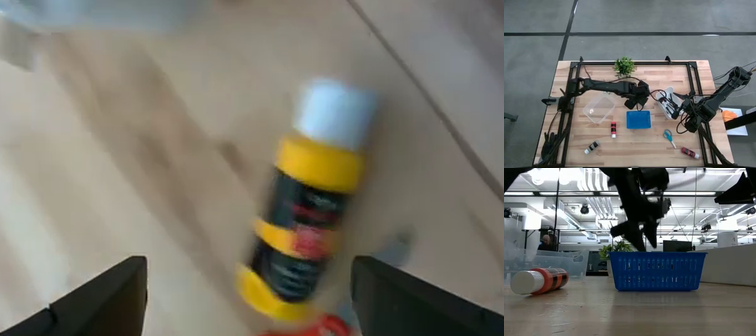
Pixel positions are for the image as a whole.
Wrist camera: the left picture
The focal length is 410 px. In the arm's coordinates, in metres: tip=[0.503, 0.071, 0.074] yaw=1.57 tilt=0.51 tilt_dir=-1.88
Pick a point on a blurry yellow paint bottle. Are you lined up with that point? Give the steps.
Blurry yellow paint bottle: at (302, 200)
Spot straight below the gripper: (305, 227)
Offset right in the image ≈ -0.002 m
Offset up in the image ≈ 0.010 m
Image right, in the arm's axes = (cos(yaw), sin(yaw)) = (cos(1.57), sin(1.57)) = (0.001, 1.000)
Image up, in the arm's axes = (-sin(yaw), cos(yaw)) = (-1.000, 0.001)
Move = offset right × image right + offset up × image up = -0.002 × (0.001, 1.000) + 0.010 × (-1.000, 0.001) = (-0.010, -0.002) m
Target = tip + move = (0.503, 0.071) + (-0.010, -0.002) = (0.493, 0.069) m
Length of the move = √((-0.010)² + (-0.002)²) = 0.010 m
Lined up (within 0.02 m)? 0.010 < 0.02, so yes
